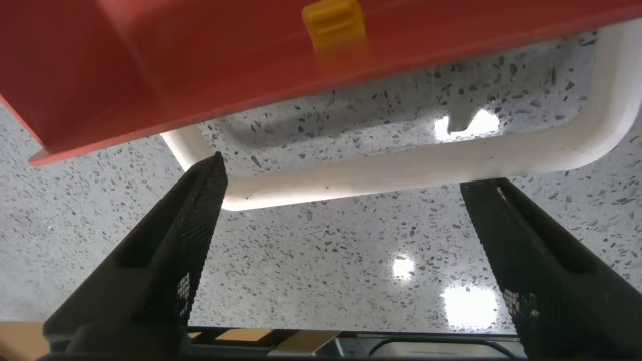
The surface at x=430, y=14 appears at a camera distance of 4 in.
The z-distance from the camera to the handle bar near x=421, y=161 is 4 in.
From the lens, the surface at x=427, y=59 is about 3 in away.
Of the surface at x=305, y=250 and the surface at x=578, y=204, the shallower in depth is the surface at x=578, y=204.
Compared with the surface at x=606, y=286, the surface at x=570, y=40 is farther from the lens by 2 in.
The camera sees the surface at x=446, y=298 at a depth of 8 in.
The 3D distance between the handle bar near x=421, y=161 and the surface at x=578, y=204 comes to 4 in.
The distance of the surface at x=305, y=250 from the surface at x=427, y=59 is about 6 in.
